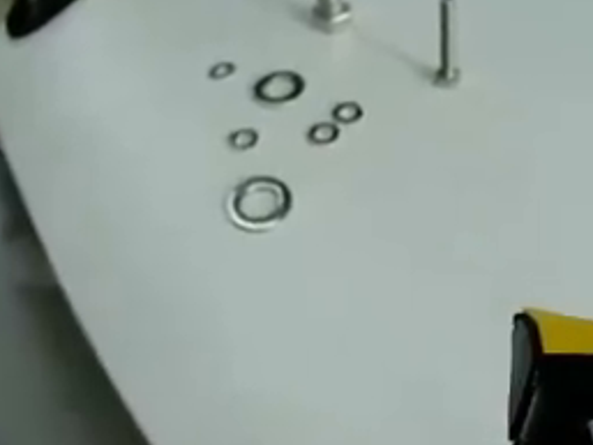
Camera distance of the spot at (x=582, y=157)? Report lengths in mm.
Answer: 240 mm.
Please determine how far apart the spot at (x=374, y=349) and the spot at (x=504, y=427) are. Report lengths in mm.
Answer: 66 mm.
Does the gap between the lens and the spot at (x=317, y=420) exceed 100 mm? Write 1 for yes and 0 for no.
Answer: 1
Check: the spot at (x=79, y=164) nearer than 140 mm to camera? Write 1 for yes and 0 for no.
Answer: 0
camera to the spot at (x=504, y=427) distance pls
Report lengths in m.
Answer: 0.173 m.
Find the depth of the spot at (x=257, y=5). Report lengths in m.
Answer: 0.394 m.
